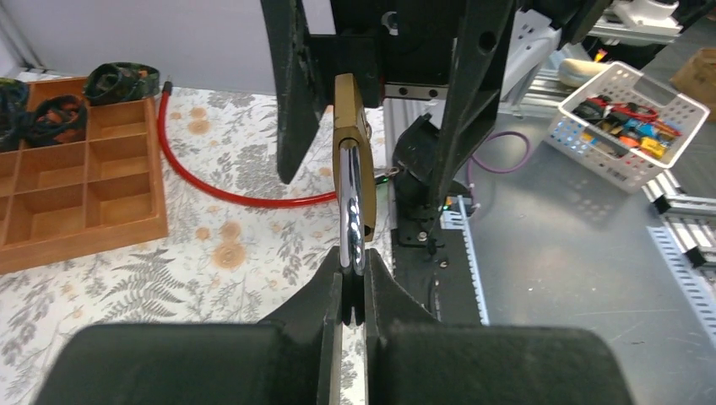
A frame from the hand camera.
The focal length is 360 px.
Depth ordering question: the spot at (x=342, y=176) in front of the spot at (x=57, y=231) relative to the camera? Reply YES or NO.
YES
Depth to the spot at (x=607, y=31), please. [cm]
~109.7 cm
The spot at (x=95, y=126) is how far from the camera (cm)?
~59.5 cm
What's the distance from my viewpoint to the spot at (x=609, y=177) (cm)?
~69.0 cm
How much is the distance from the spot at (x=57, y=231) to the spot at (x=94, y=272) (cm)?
~9.0 cm
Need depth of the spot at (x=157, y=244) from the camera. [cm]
~50.9 cm
